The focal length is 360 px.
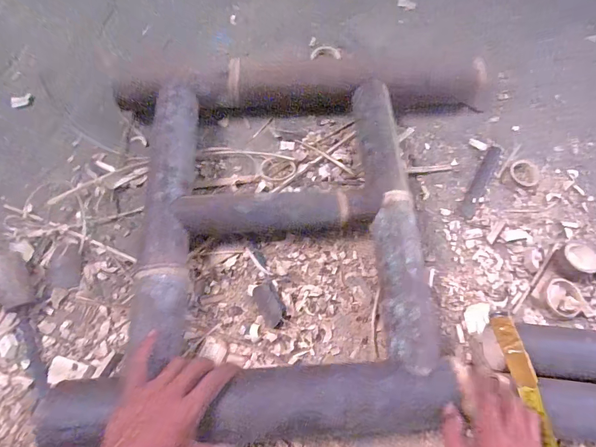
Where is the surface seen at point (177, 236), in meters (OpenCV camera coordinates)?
(-0.166, 0.018, 0.501)

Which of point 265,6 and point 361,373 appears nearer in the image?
point 361,373

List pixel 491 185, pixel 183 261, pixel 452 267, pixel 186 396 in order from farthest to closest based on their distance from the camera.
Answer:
pixel 491 185 > pixel 452 267 > pixel 183 261 > pixel 186 396

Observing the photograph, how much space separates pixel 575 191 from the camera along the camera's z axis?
62.5 cm

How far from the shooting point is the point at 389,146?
568 mm

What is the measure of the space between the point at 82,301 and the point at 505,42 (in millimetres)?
936

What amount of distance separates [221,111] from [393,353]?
0.502 meters

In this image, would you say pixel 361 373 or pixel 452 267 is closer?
pixel 361 373

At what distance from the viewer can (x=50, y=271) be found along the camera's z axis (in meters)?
0.541

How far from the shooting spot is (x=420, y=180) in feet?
2.066

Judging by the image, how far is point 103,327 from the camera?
1.690 ft

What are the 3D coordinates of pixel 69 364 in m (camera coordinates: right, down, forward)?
(-0.302, 0.186, 0.487)

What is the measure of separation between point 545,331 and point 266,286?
40.6 centimetres

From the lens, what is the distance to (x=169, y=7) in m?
0.750

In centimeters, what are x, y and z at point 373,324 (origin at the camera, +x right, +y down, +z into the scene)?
(11.0, 14.7, 52.6)

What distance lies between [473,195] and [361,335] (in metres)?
0.310

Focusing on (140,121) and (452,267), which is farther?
(140,121)

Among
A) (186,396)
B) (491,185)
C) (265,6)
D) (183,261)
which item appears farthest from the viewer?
(265,6)

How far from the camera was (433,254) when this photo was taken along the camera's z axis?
0.569 m

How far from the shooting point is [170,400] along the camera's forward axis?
0.388 metres

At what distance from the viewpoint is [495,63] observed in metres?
0.733

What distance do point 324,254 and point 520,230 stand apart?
33.0 cm

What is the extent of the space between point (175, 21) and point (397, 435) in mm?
843
